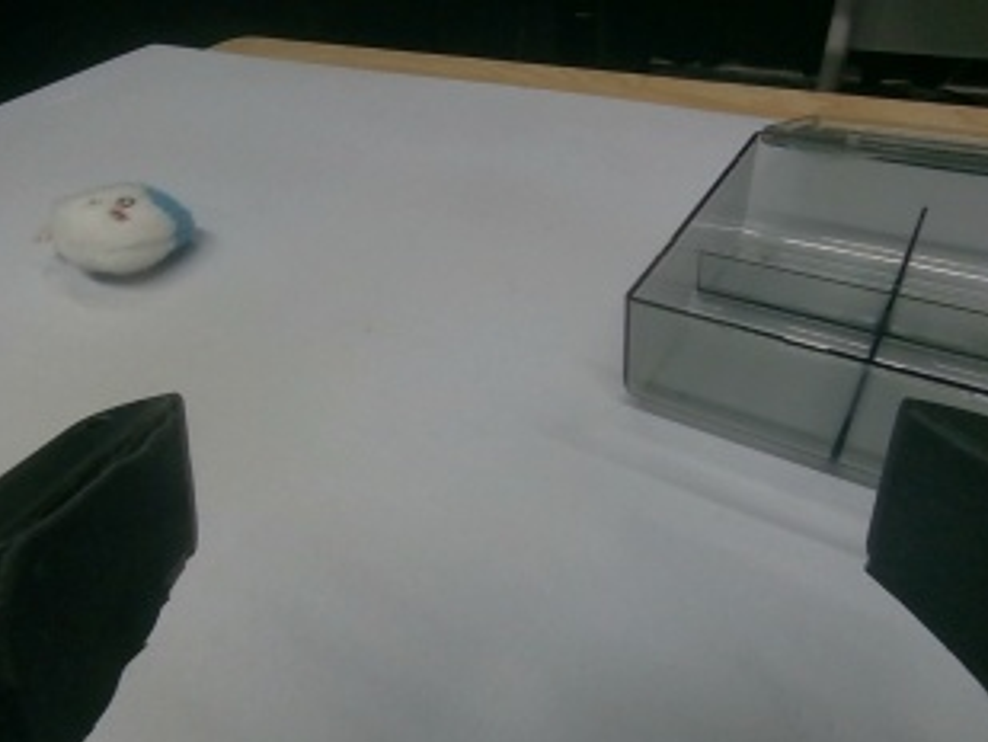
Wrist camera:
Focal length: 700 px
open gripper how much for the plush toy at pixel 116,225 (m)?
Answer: Approximately 0.056 m.
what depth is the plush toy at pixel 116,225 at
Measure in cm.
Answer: Approximately 30.1 cm.
